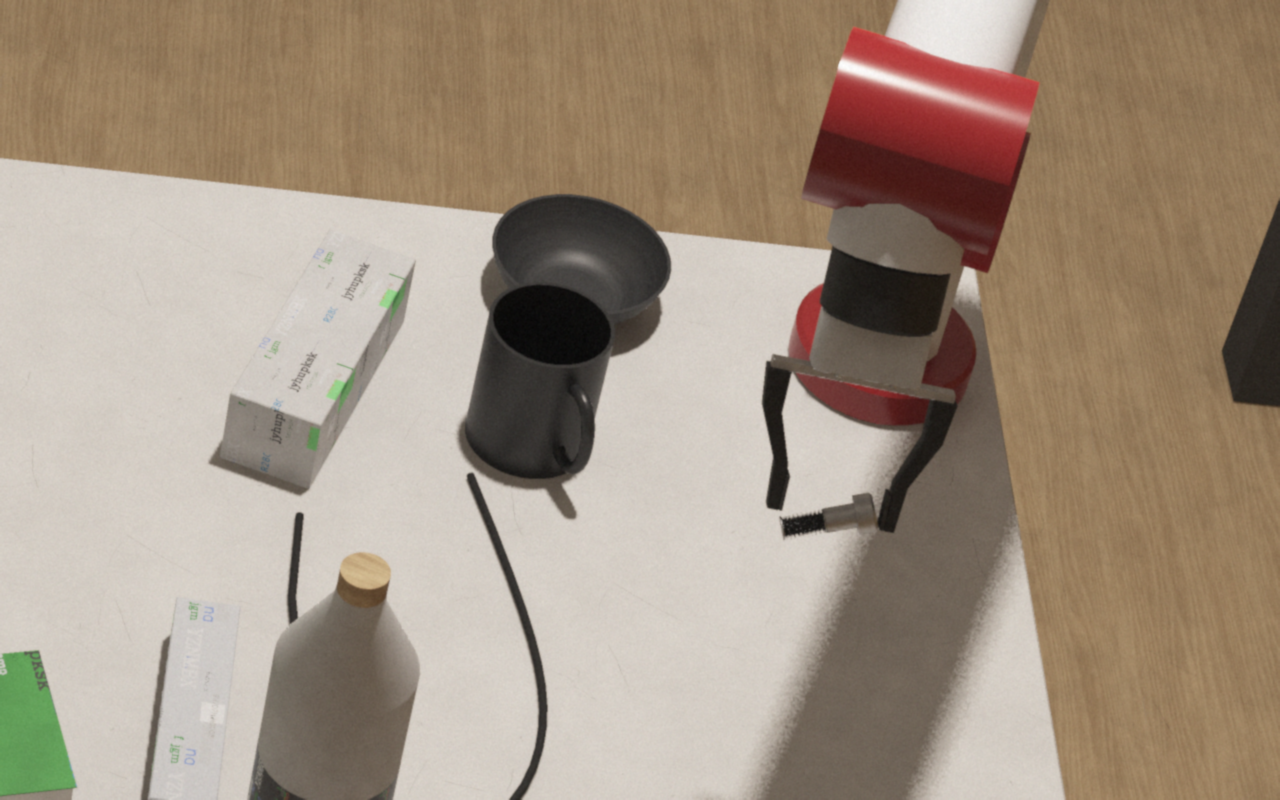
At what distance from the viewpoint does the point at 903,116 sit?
2338 mm

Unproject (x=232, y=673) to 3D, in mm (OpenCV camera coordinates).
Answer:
(-267, 179, 2646)

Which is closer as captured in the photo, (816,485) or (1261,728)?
(816,485)

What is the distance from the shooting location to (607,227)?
3.070 meters

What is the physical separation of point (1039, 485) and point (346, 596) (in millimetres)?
1876

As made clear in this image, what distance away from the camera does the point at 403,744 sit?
2.428 m

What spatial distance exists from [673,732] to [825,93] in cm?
191.8

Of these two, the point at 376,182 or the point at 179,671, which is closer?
the point at 179,671

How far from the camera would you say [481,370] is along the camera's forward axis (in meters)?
2.863

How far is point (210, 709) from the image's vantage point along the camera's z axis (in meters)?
2.618

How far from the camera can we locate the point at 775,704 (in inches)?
109.01

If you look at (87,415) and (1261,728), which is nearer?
(87,415)

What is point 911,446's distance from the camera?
2.992m

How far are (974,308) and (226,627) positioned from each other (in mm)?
733

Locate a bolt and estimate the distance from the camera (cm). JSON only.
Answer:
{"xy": [834, 518], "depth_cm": 244.3}

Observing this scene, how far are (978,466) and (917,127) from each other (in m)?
0.690

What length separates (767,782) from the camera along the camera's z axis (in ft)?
8.903

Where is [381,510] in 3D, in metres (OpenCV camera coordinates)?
(-0.182, 0.078, 2.837)
